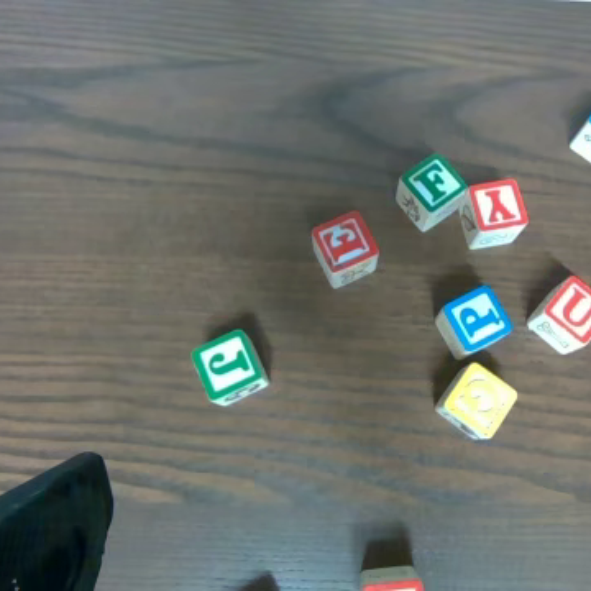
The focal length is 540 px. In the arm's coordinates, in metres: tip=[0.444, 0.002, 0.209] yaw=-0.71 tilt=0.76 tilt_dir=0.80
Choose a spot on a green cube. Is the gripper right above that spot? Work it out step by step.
Green cube: pixel (225, 360)
Going straight down, the gripper lands at: (338, 469)
Offset right in the picture ~ -0.062 m
Offset up in the picture ~ 0.055 m
Picture right, in the arm's axes = (cos(yaw), sin(yaw)) = (cos(-0.71), sin(-0.71)) = (0.758, -0.652)
Picture up, in the arm's axes = (-sin(yaw), cos(yaw)) = (0.652, 0.758)
Move = offset right * picture right + offset up * picture up = -0.062 * (0.758, -0.652) + 0.055 * (0.652, 0.758) = (-0.011, 0.082) m
Goal = tip + move = (0.444, 0.002) + (-0.011, 0.082) = (0.433, 0.084) m
Distance to move = sqrt((-0.011)**2 + 0.082**2) = 0.083 m
Lined up (within 0.02 m)? 0.083 >= 0.02, so no
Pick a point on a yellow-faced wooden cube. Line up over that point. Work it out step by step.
Yellow-faced wooden cube: pixel (478, 399)
Going straight down, the gripper lands at: (338, 469)
Offset right in the picture ~ 0.072 m
Offset up in the picture ~ 0.037 m
Picture right, in the arm's axes = (cos(yaw), sin(yaw)) = (cos(-0.71), sin(-0.71)) = (0.758, -0.652)
Picture up, in the arm's axes = (-sin(yaw), cos(yaw)) = (0.652, 0.758)
Move = offset right * picture right + offset up * picture up = 0.072 * (0.758, -0.652) + 0.037 * (0.652, 0.758) = (0.079, -0.019) m
Goal = tip + move = (0.444, 0.002) + (0.079, -0.019) = (0.523, -0.017) m
Distance to move = sqrt(0.079**2 + (-0.019)**2) = 0.081 m
Lined up already (within 0.02 m)? 0.081 >= 0.02, so no
